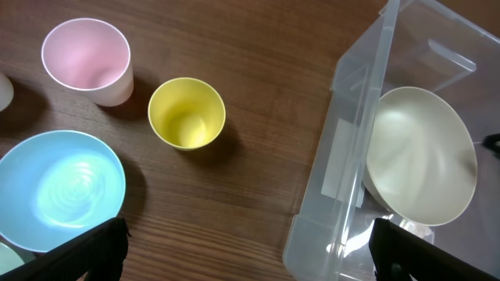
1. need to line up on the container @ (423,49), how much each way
Right: 22.2 centimetres and up: 3.6 centimetres
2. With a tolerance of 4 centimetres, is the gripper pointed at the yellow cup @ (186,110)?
No
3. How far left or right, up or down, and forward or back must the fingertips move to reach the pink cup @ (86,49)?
Left: 18.4 centimetres, up: 4.1 centimetres and forward: 22.6 centimetres
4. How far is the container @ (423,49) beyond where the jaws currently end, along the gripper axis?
27.3 centimetres
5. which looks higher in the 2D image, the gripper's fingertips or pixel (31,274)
The gripper's fingertips
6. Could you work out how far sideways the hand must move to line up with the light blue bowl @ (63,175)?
Left: 21.4 centimetres
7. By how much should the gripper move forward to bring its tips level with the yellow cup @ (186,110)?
24.2 centimetres
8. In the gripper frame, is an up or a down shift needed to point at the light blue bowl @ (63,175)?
Down
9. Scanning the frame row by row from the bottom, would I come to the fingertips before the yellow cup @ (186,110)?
Yes
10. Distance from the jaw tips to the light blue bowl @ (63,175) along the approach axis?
17.0 centimetres
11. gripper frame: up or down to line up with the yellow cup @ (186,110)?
Down
